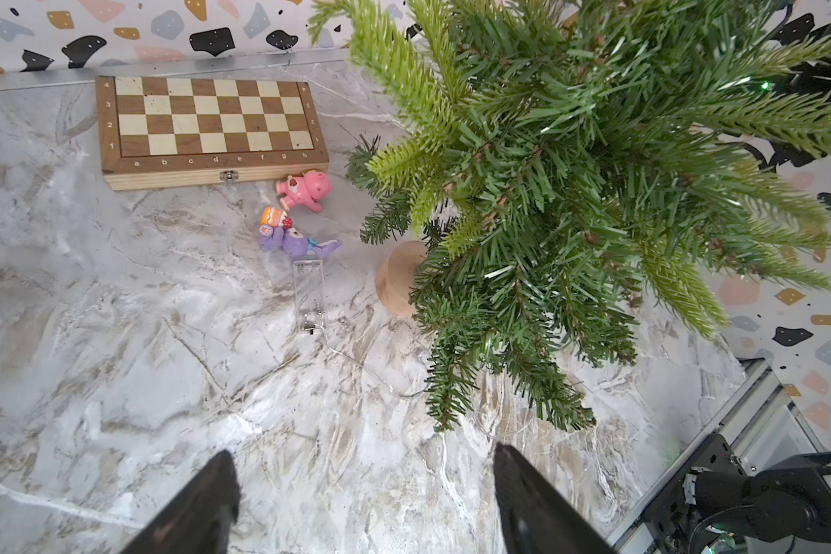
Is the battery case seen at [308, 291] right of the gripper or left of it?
left
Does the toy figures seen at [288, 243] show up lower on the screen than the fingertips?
no
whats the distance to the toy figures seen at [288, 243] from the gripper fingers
31.3 centimetres
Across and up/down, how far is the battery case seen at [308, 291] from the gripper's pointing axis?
left: 7.0 centimetres; down: 11.0 centimetres
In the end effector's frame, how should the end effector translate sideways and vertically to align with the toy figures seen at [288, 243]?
left: 9.0 centimetres; down: 5.8 centimetres
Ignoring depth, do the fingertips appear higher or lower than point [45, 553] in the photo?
higher
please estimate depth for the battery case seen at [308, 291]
39.6 centimetres
